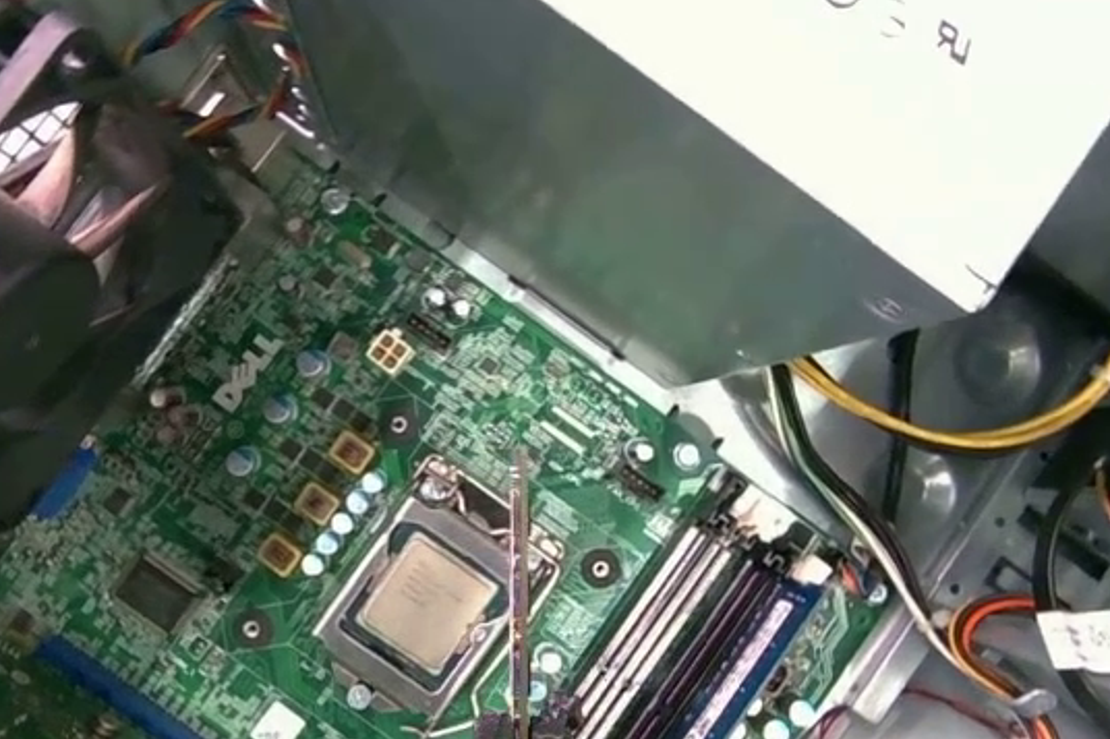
| depth reading for the green printed motherboard located at x=259, y=580 | 24.5 cm |
| the CPU socket max extent | 6.6 cm |
| the CPU socket grip opening | 4.6 cm |
| the CPU socket depth (from camera) | 24.0 cm |
